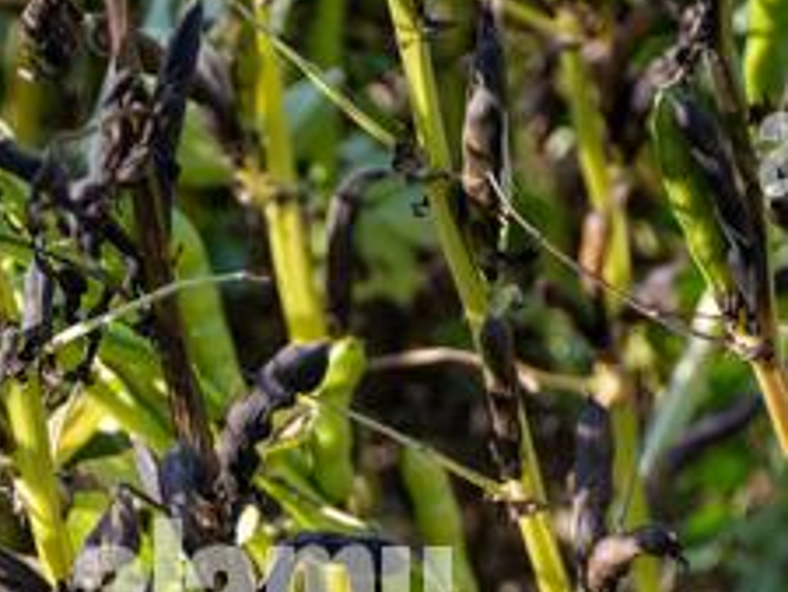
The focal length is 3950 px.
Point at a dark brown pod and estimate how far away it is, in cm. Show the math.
Location: (723, 194)
Edges: (684, 92), (754, 310)
Apparent size = sqrt((754 - 684)^2 + (310 - 92)^2) = 229 px
Real size ≈ 7.9 cm
Distance = focal length * real size / apparent size = 3950 * 7.9 / 229 = 136.3 cm
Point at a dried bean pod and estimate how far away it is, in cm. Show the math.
Location: (485, 131)
Edges: (488, 5), (488, 246)
Apparent size = 246 - 5 = 241 px
Real size ≈ 8.5 cm
Distance = focal length * real size / apparent size = 3950 * 8.5 / 241 = 139.3 cm
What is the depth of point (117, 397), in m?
1.51
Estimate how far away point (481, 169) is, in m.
1.39
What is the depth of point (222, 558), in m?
1.38
